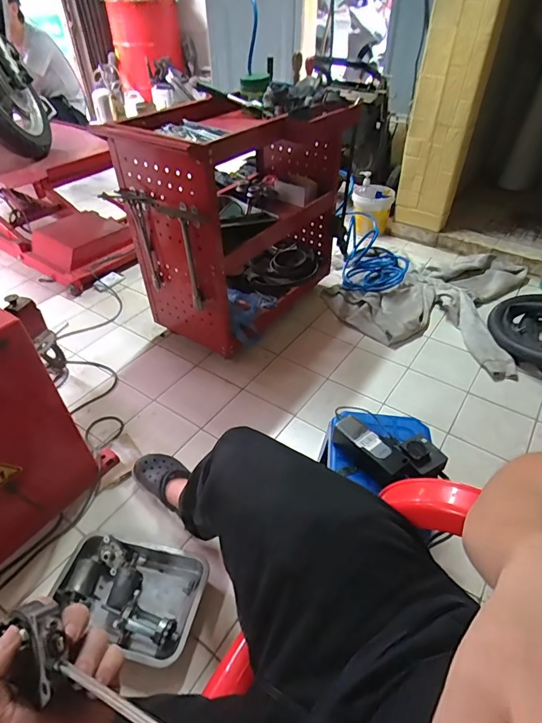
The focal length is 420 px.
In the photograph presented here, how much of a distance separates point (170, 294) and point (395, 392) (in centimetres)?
82.1

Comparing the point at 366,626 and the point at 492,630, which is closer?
the point at 492,630

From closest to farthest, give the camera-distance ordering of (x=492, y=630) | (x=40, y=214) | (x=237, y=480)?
(x=492, y=630) < (x=237, y=480) < (x=40, y=214)

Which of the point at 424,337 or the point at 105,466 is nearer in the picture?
the point at 105,466

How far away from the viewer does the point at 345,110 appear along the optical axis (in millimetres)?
1333

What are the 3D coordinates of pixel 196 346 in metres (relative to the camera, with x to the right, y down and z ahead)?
(-0.276, -0.055, 1.551)

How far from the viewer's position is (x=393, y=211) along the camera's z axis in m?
2.38

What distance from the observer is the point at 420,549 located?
17.82 inches

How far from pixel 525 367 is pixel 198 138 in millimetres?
1310

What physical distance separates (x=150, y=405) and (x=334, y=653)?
1070 mm

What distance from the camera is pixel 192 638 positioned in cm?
84.4

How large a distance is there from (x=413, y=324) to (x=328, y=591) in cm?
133.3

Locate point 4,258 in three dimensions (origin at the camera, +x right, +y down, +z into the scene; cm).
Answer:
(-136.6, -52.9, 214.4)

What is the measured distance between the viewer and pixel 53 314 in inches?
68.70

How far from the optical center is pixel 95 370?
147.5 cm

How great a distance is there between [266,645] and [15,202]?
242.5 cm

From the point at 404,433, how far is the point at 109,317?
133.2 centimetres

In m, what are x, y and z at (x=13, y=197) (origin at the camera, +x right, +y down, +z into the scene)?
(-1.300, -0.826, 2.107)

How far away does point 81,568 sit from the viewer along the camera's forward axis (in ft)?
3.02

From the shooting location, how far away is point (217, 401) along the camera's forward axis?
1.35m

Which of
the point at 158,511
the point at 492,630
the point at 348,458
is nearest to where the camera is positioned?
the point at 492,630

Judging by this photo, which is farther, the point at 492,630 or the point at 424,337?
the point at 424,337

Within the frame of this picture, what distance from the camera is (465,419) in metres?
1.31
